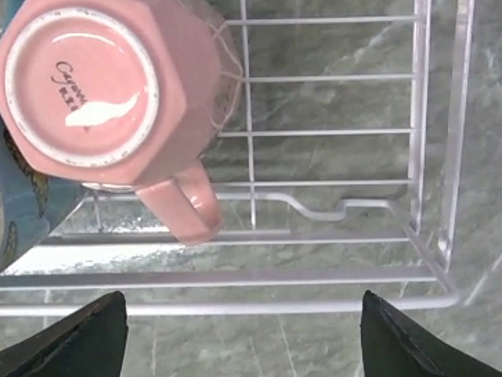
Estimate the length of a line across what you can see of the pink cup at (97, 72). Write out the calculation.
True size ~ 7.5 cm
Opposite edges: (7, 27), (217, 132)
Size in pixels = sqrt((217 - 7)**2 + (132 - 27)**2) = 235 px
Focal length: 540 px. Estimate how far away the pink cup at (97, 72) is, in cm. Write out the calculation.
Depth = focal length * true size / size in pixels = 540 * 7.5 / 235 = 17.2 cm
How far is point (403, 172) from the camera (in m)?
0.330
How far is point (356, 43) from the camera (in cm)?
30.6
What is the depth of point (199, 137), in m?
0.191
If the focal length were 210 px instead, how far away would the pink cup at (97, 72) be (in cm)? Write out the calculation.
Depth = focal length * true size / size in pixels = 210 * 7.5 / 235 = 6.7 cm
